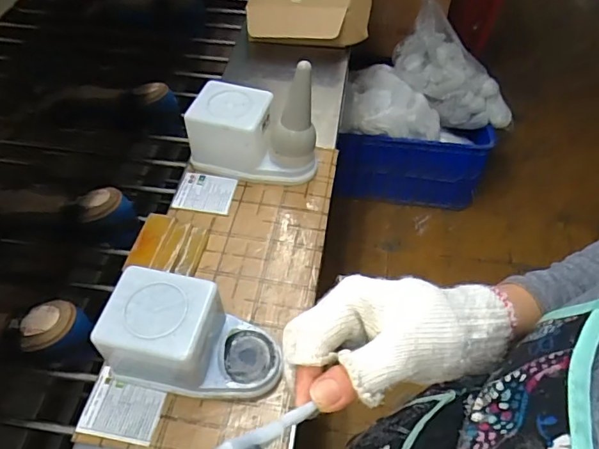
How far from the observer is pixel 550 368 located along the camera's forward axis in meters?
0.217

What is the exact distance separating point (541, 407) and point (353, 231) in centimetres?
144.5

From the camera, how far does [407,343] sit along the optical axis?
0.264 meters

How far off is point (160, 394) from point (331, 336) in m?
0.358

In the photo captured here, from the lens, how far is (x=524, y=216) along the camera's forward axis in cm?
183.4

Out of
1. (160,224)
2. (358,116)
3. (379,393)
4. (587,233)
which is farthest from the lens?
(587,233)

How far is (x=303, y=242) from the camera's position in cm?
69.6

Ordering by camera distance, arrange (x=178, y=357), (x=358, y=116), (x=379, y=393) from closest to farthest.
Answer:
(x=379, y=393)
(x=178, y=357)
(x=358, y=116)

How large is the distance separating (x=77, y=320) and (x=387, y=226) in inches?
49.45

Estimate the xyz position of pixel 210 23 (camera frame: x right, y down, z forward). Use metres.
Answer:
(-0.213, -0.483, 1.165)

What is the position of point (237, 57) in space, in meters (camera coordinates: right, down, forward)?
(-0.137, -0.367, 1.070)

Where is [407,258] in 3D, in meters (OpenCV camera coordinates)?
(0.378, 0.120, 1.700)

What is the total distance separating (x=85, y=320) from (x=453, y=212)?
1461mm

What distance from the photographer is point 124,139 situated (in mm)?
945

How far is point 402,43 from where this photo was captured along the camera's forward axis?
62.70 inches

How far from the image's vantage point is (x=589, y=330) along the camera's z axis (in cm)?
21.7

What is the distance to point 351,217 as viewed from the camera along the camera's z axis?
5.596 feet

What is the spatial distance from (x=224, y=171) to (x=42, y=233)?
28.2cm

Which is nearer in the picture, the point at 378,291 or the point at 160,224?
the point at 378,291

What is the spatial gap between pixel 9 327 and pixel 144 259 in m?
0.173

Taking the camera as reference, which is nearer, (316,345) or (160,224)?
(316,345)

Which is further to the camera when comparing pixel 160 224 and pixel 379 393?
pixel 160 224

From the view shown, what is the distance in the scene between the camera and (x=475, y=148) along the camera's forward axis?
1.592m
